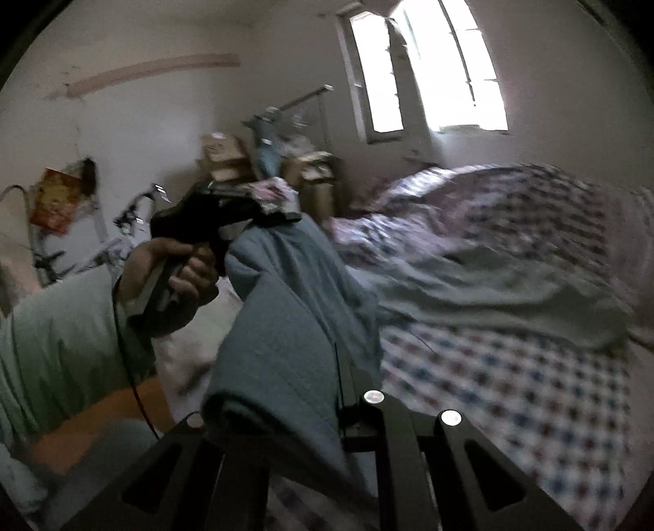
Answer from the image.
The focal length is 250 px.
camera to the bed located at (x=511, y=388) distance pls
Reply in plain English. I'd say 29.1 cm.
camera to pixel (x=285, y=483) distance pls
Reply in plain English. I'd say 24.1 cm.
camera to pixel (x=499, y=402) distance pls
Reply in plain English. I'd say 28.0 cm.
